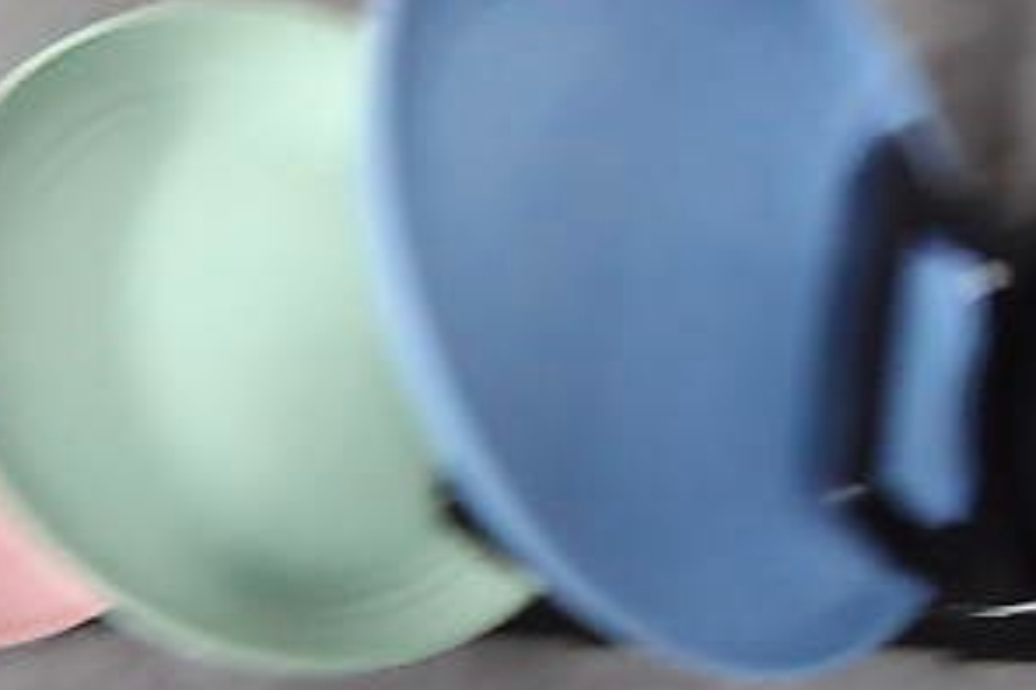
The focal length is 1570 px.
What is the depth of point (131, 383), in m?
0.442
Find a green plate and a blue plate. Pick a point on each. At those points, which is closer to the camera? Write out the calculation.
Green plate: pixel (162, 355), depth ≈ 45.0 cm
Blue plate: pixel (638, 85), depth ≈ 37.4 cm
Compare the depths: 37.4 < 45.0
Closer to the camera: blue plate
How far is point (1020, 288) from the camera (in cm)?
40.2
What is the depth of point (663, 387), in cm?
37.3
